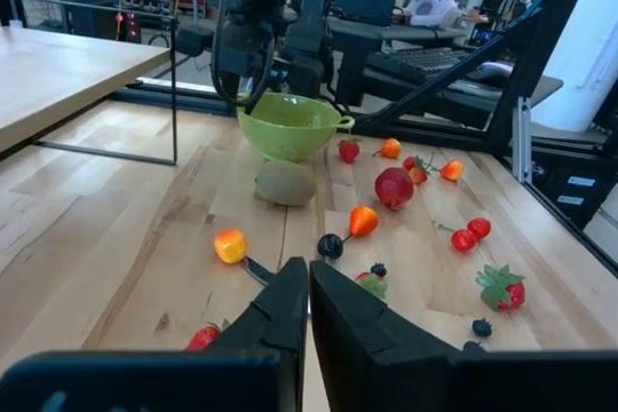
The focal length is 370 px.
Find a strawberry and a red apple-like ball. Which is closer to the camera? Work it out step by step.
Strawberry: at (504, 292), depth ≈ 32.7 cm
Red apple-like ball: at (394, 184), depth ≈ 45.2 cm
Compare the depths: 32.7 < 45.2
Closer: strawberry
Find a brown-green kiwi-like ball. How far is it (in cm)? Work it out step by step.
Pixel: (285, 179)
Edge pixels: (257, 175), (314, 191)
Size in the image = √((314 − 257)² + (191 − 175)²) = 59 px
True size ≈ 6.8 cm
Depth = focal length × true size / size in the image = 370 × 6.8 / 59 = 42.6 cm
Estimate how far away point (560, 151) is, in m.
0.690
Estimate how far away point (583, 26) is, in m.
2.625
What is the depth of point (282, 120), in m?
0.545
